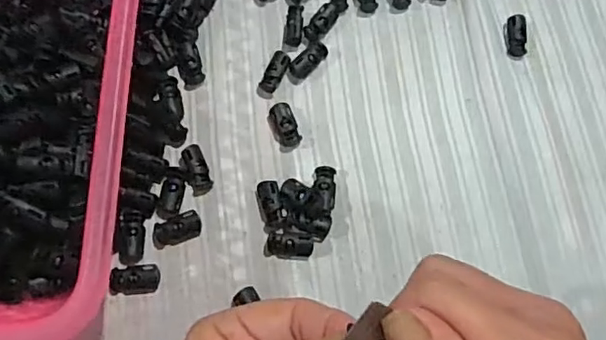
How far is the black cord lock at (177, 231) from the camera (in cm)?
32.7
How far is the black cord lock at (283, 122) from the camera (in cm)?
34.9
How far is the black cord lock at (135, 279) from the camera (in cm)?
31.9
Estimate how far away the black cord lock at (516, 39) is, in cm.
37.1
